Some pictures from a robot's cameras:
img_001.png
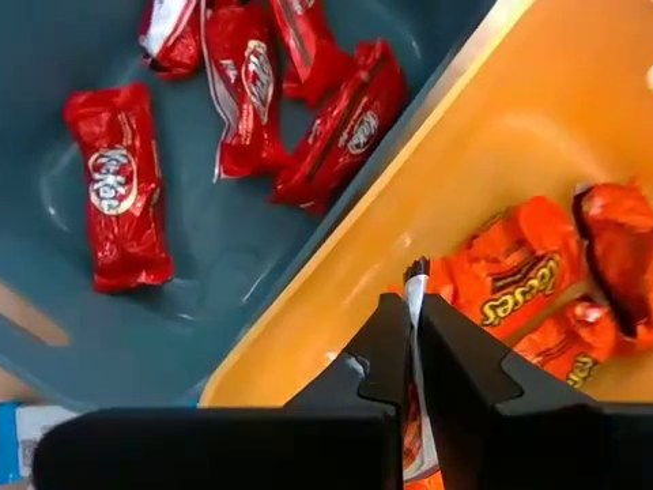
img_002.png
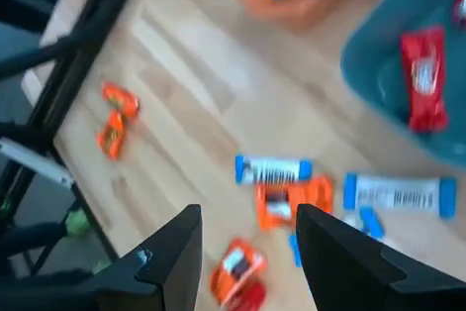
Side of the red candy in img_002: right.
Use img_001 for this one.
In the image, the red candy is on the left.
